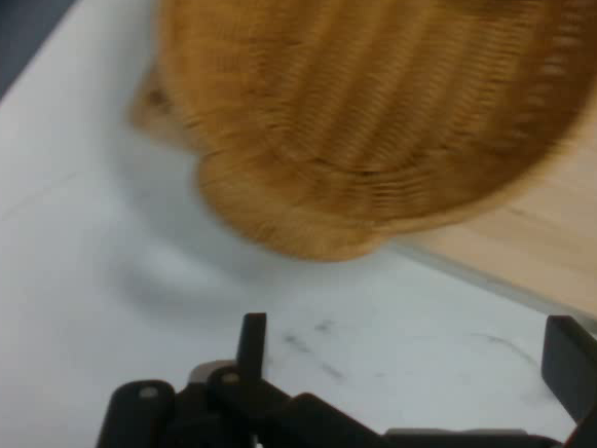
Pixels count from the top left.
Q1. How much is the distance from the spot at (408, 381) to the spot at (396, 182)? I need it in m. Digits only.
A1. 0.126

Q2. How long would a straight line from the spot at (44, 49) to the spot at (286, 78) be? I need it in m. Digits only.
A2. 0.174

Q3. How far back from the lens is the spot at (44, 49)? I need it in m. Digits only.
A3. 0.440

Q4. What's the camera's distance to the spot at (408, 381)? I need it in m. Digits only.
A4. 0.392

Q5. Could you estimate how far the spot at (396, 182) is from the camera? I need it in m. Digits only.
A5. 0.389

